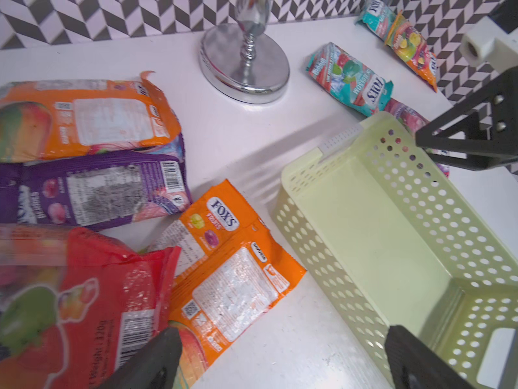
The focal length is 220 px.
<question>If the red bag located at <57, 301> were slid straight up to the top edge of the photo, would it still be in the right half?</question>
<answer>no</answer>
<question>Which way should the gripper drift, left or right, to steer clear of the red bag located at <57, 301>?</question>
<answer>right</answer>
